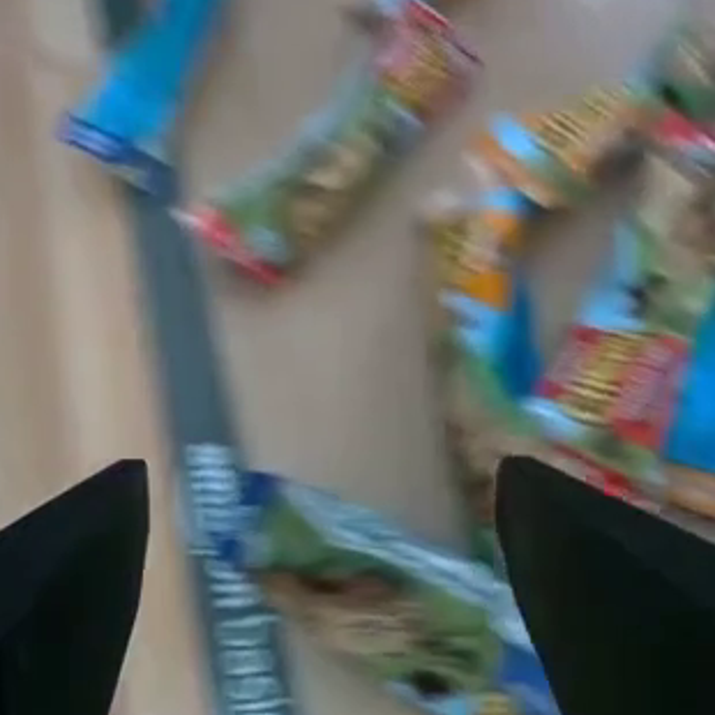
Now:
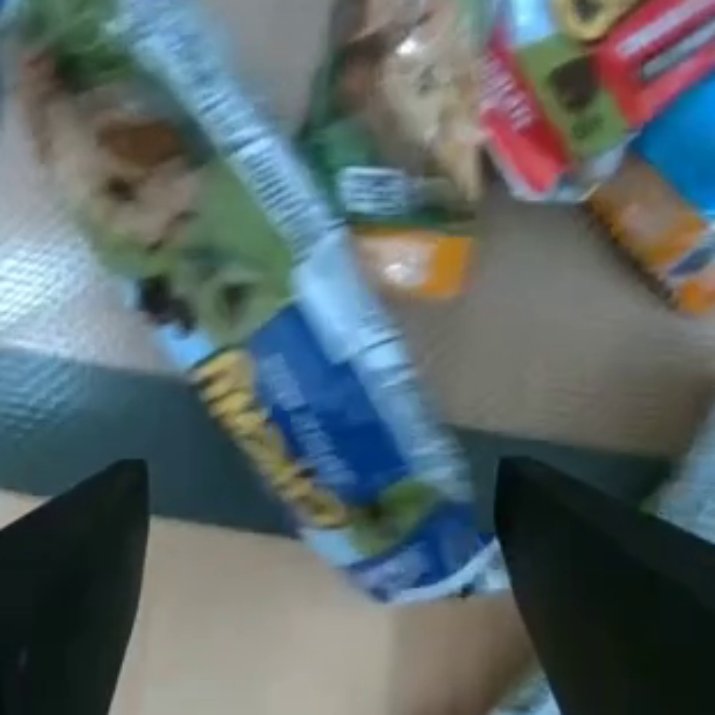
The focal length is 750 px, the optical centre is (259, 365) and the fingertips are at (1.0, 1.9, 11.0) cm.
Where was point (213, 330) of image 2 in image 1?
[471, 686]
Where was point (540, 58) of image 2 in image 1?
[583, 441]
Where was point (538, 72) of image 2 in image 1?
[585, 447]
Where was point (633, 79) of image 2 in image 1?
[638, 425]
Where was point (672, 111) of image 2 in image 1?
[671, 429]
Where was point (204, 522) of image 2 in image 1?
out of view
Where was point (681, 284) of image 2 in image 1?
out of view
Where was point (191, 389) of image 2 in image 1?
out of view
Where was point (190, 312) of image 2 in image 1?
[448, 682]
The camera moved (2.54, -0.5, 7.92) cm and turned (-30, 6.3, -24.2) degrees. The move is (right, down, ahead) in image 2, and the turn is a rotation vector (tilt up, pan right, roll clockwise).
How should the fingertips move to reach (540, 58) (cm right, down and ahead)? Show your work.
Same point in image 1: (583, 441)
Lens distortion: small
Without the rotation = (583, 441) rotated by (30, -6.3, 24.2) degrees = (525, 162)
Shift in y = 162 - 58 = 104 px
Pixels from centre = 162 - 365 = -203 px
Depth = (focal length * move down - pixels from centre * move ahead) / shift = (750 * (-0.5) - (-203) * 7.92) / 104 = (-375 - (-1607.76)) / 104 = 1232.76 / 104 = 11.9 cm
Right of the camera = (x - centre x) * depth / focal length = (540 - 259) * 11.9 / 750 = 4.5 cm
Down from the camera = (y - centre y) * depth / focal length = (58 - 365) * 11.9 / 750 = -4.9 cm
From the fingertips = (right, down, depth) - fingertips = (4.5, -4.9, 11.9) - (1.0, 1.9, 11.0) = (3.5, -6.8, 0.9) cm
Between the fingers? no
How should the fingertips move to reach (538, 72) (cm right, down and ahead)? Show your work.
Same point in image 1: (585, 447)
Lens distortion: small
Without the rotation = (585, 447) rotated by (30, -6.3, 24.2) degrees = (524, 168)
Shift in y = 168 - 72 = 96 px
Pixels from centre = 168 - 365 = -197 px
Depth = (focal length * move down - pixels from centre * move ahead) / shift = (750 * (-0.5) - (-197) * 7.92) / 96 = (-375 - (-1560.24)) / 96 = 1185.24 / 96 = 12.3 cm
Right of the camera = (x - centre x) * depth / focal length = (538 - 259) * 12.3 / 750 = 4.6 cm
Down from the camera = (y - centre y) * depth / focal length = (72 - 365) * 12.3 / 750 = -4.8 cm
From the fingertips = (right, down, depth) - fingertips = (4.6, -4.8, 12.3) - (1.0, 1.9, 11.0) = (3.6, -6.7, 1.3) cm
Between the fingers? no
